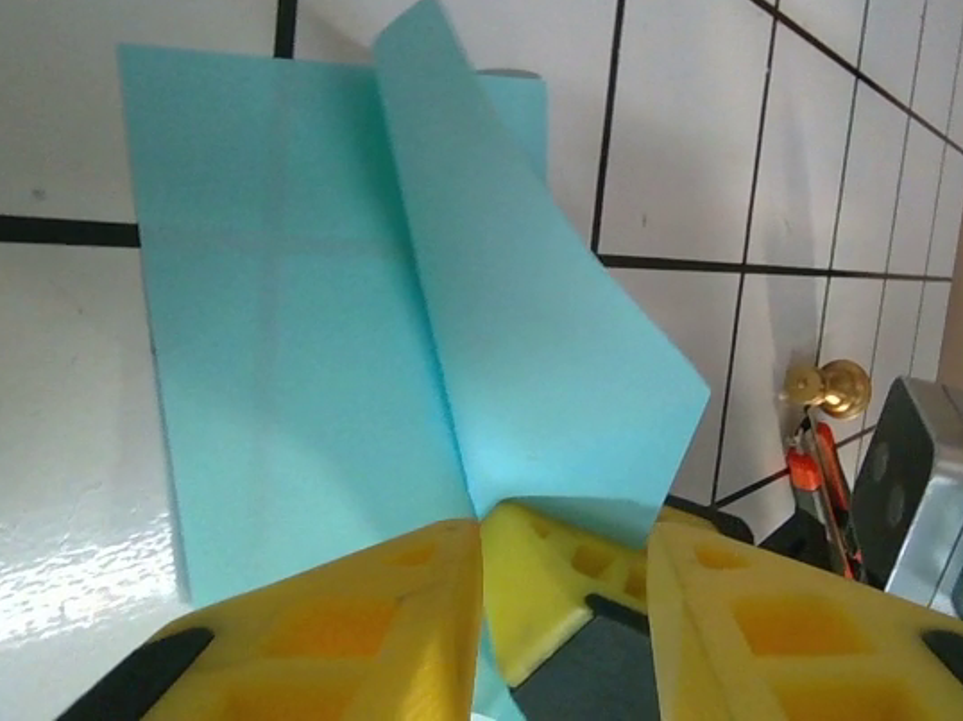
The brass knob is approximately 2 centimeters in width.
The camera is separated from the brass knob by 34 centimeters.
